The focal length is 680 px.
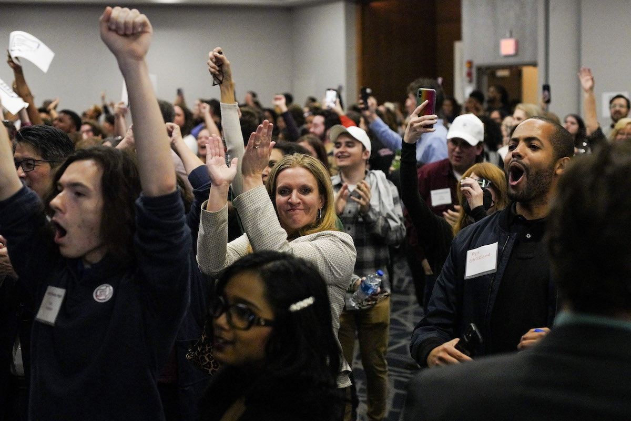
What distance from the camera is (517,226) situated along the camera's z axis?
2270 millimetres

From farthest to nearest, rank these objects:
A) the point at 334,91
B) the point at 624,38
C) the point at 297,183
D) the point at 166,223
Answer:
1. the point at 624,38
2. the point at 334,91
3. the point at 297,183
4. the point at 166,223

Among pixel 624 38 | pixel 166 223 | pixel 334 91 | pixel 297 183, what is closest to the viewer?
pixel 166 223

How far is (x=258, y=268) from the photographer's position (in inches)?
63.2

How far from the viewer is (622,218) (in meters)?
0.94

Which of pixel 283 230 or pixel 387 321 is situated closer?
pixel 283 230

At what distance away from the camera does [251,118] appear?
4566 mm

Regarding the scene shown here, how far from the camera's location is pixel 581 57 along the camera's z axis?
10.2 meters

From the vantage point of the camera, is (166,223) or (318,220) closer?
(166,223)

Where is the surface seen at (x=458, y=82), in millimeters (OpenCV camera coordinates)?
(2753, -2459, 13023)

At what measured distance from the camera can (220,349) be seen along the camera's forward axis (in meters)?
1.54

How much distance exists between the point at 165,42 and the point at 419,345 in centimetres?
1410

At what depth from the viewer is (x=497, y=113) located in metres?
9.29

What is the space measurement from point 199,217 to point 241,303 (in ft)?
3.59

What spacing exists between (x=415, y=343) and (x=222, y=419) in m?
0.87

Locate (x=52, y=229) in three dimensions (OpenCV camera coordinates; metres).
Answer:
(-0.68, 0.05, 1.73)

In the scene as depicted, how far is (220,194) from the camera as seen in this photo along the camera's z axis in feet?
6.91

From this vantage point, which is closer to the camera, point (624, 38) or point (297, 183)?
point (297, 183)

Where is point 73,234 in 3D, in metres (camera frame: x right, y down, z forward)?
(-0.59, 0.06, 1.65)

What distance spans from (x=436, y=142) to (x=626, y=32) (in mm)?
5911

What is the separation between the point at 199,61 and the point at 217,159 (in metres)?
13.9

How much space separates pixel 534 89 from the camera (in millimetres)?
13469

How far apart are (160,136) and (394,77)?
46.9ft
